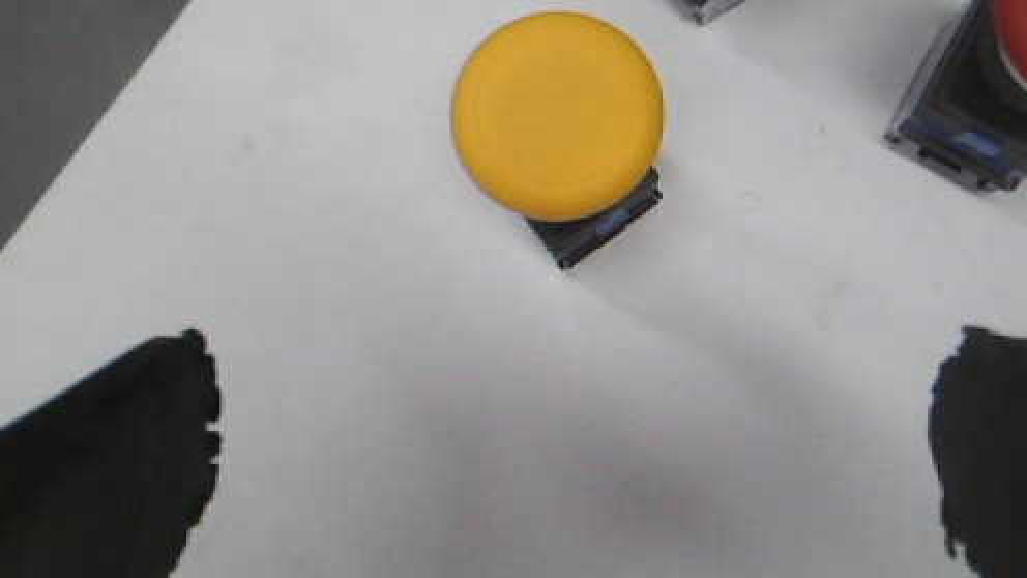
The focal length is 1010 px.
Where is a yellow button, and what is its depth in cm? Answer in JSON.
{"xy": [560, 96], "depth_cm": 18.0}
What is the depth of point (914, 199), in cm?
24.8
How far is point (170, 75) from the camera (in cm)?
25.8
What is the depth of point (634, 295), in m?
0.245
